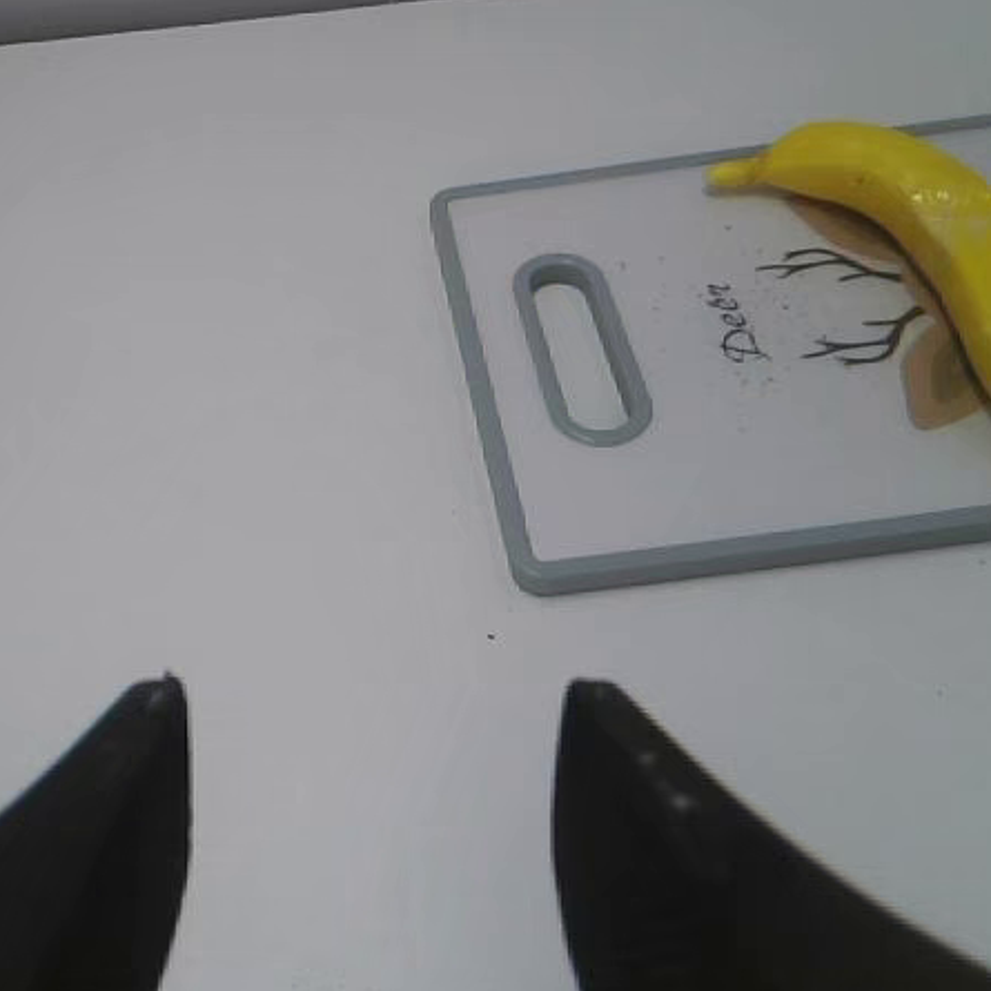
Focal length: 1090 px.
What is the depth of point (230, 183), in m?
0.555
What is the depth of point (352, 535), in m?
0.413
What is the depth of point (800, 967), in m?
0.068
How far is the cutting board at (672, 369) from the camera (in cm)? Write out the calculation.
Actual size: about 19.1 cm
Edge pixels: (471, 396), (950, 332)
Size in the image = sqrt((950 - 471)^2 + (396 - 332)^2) = 483 px
Distance from the camera = focal length * actual size / size in the image = 1090 * 19.1 / 483 = 43.1 cm
